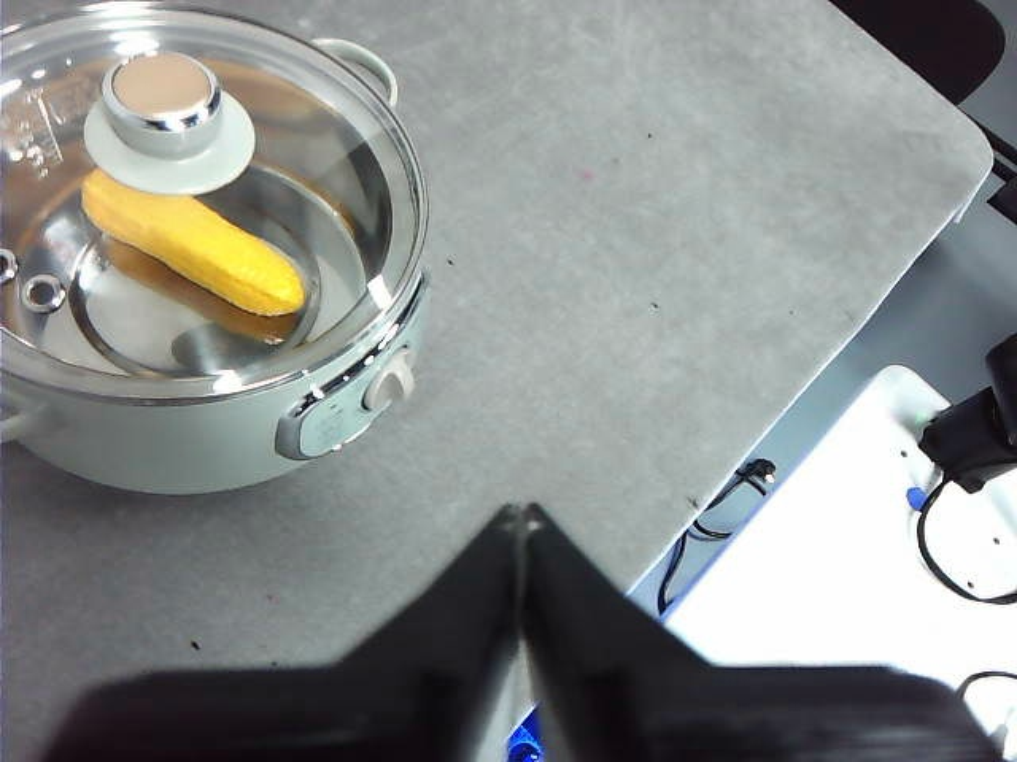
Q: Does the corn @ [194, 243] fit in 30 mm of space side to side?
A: nope
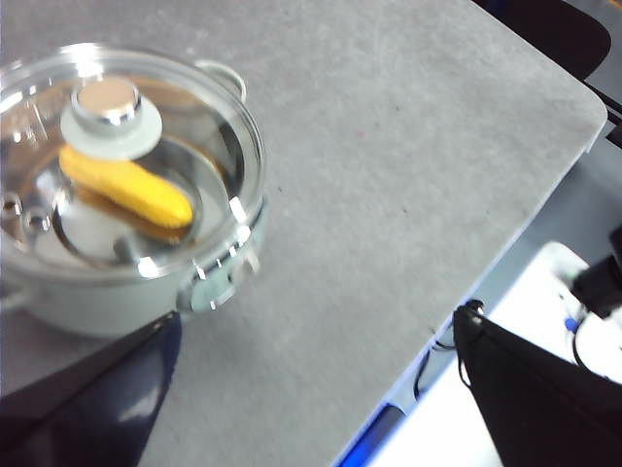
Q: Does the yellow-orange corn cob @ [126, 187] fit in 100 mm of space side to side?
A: yep
